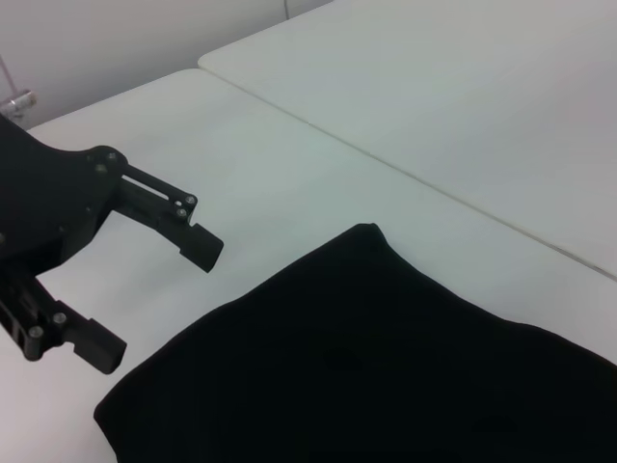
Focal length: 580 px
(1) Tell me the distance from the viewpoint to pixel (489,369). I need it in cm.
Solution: 34.3
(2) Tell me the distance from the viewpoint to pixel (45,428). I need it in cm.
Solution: 35.2
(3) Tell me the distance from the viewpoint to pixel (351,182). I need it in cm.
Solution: 51.7
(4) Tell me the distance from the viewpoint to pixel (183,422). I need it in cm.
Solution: 33.6
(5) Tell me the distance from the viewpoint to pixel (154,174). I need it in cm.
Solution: 57.0
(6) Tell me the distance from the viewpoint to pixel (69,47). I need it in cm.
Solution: 73.3
